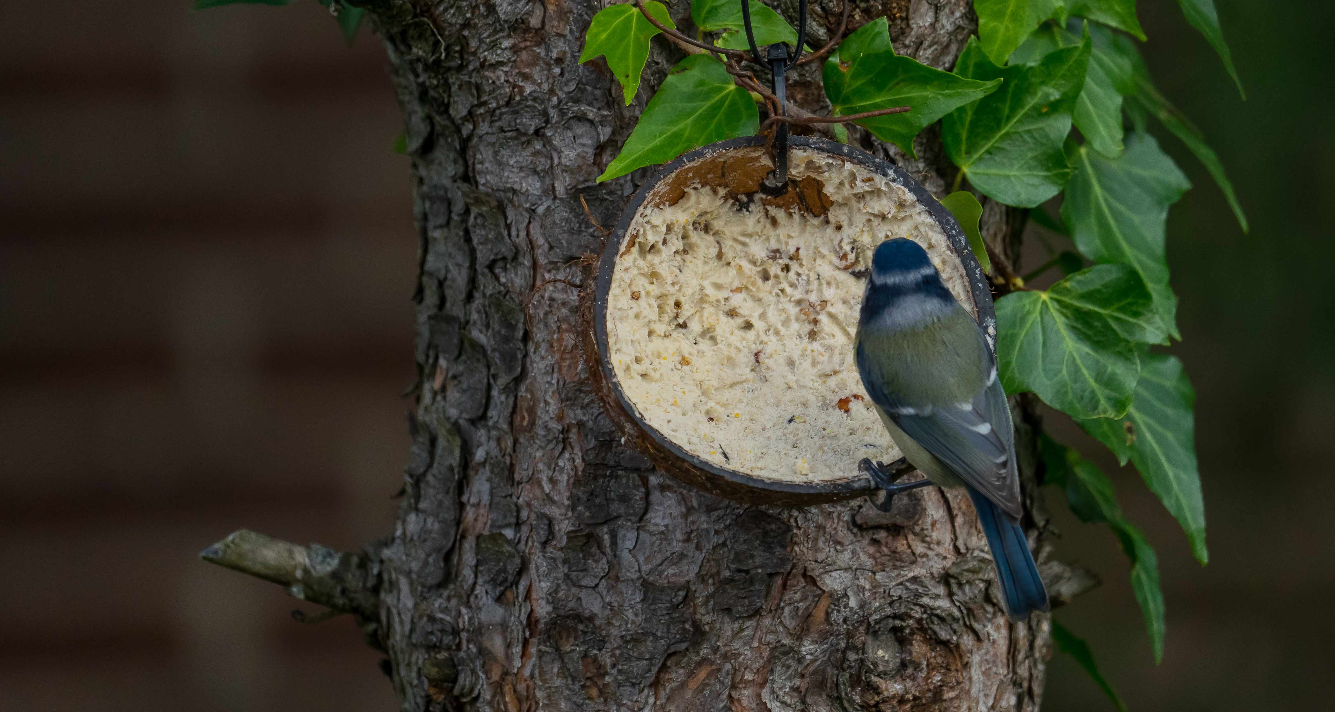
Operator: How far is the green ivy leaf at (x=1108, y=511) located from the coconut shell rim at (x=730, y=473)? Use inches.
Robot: 7.3 inches
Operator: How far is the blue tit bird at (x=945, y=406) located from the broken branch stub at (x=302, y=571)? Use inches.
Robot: 8.1 inches
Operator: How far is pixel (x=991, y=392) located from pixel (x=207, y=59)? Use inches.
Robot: 16.4 inches
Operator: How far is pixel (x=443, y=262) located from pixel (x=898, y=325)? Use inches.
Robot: 5.8 inches
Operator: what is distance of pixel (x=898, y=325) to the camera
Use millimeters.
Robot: 430 millimeters
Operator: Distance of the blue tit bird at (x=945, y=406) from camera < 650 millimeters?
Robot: yep
